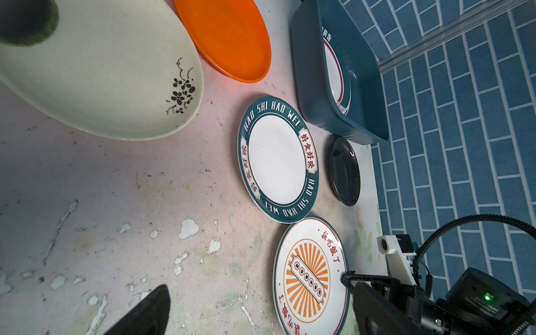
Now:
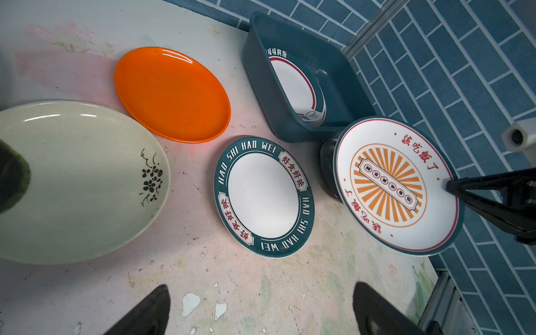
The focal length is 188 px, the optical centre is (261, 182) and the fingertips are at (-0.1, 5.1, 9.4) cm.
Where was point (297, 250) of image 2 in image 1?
[293, 222]
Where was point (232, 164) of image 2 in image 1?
[259, 117]
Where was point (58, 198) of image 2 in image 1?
[82, 62]
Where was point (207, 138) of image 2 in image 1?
[242, 79]
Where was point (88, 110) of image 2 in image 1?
out of view
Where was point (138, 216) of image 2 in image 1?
[159, 121]
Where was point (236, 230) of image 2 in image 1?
[248, 180]
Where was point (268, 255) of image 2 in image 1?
[269, 215]
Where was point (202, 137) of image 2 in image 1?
[238, 75]
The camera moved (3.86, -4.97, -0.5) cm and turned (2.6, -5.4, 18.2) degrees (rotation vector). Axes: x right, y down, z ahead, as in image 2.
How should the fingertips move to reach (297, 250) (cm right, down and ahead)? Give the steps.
Match in image 1: (293, 222)
Lens distortion: small
With the camera's turn undone = (293, 222) rotated by (-2.6, 5.4, -18.2) degrees = (324, 217)
Disparity in y = 217 − 250 = -33 px
Pixels from centre = 217 − 182 = 35 px
Depth = (focal length × move down − pixels from centre × move ahead) / disparity = (188 × (-4.97) − 35 × (-0.5)) / (-33) = (-934.36 − (-17.5)) / (-33) = -916.86 / (-33) = 27.8 cm
Right of the camera ≈ 5.4 cm
Down from the camera ≈ 9.3 cm
Offset = (right, down, depth) − fingertips = (5.4, 9.3, 27.8) − (-0.1, 5.1, 9.4) = (5.5, 4.2, 18.4) cm
Would closing now pinch that exact spot? no
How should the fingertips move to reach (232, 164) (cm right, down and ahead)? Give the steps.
Match in image 1: (259, 117)
Lens distortion: small, but non-square pixels can throw off triangulation
Depth ≈ 28.3 cm
Right of the camera = (x − centre x) × depth / focal length = (232 − 261) × 28.3 / 188 = -4.4 cm
Down from the camera = (y − centre y) × depth / focal length = (164 − 182) × 28.3 / 188 = -2.7 cm
Offset = (right, down, depth) − fingertips = (-4.4, -2.7, 28.3) − (-0.1, 5.1, 9.4) = (-4.3, -7.8, 18.9) cm
Would closing now pinch that exact spot? no
